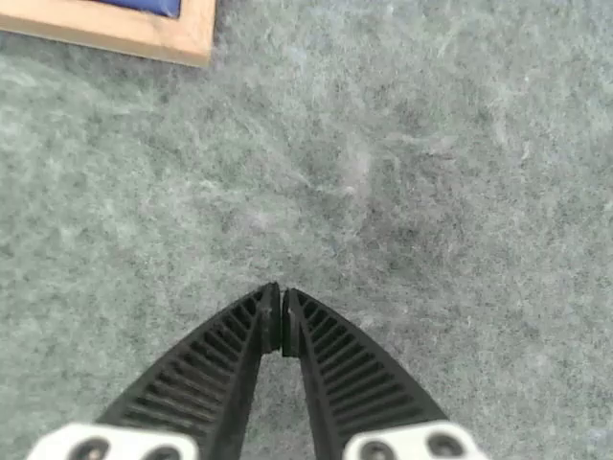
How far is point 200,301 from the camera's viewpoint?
134mm

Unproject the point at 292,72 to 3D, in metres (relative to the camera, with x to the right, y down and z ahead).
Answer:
(-0.003, -0.053, 0.151)

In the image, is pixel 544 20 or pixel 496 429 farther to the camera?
pixel 544 20

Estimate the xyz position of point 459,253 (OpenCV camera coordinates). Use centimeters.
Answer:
(6.0, 1.1, 16.5)

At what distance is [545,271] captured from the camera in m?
0.18

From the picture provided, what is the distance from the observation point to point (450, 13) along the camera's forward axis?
173mm

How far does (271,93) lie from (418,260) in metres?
0.08

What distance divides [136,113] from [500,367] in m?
0.16

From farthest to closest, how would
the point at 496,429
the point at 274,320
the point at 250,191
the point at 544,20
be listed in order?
the point at 544,20 → the point at 496,429 → the point at 250,191 → the point at 274,320

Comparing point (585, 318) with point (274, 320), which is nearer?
point (274, 320)

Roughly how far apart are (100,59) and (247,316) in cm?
8.9

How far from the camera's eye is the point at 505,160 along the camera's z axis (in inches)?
6.87

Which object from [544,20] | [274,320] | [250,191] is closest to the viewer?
[274,320]

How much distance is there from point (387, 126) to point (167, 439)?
0.413 ft

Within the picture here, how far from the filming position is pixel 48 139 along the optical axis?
12.5cm

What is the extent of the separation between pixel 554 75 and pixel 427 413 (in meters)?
0.17

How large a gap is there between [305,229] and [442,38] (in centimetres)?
9.5

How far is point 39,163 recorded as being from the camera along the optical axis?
0.12 meters

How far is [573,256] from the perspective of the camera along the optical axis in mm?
182

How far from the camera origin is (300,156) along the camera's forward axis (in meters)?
0.15

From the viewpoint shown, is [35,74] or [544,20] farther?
[544,20]

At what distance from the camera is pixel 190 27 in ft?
0.43

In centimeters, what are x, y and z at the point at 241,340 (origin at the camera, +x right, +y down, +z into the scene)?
(-1.5, 2.9, 11.0)
